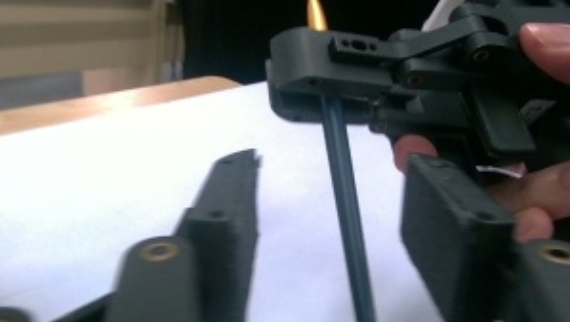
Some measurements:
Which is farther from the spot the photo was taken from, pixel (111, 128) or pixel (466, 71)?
pixel (111, 128)
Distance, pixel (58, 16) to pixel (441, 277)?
approx. 67.0 in
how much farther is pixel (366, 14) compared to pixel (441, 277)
approx. 42.8 in
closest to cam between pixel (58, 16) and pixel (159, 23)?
pixel (58, 16)
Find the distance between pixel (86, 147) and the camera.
approx. 14.1 in
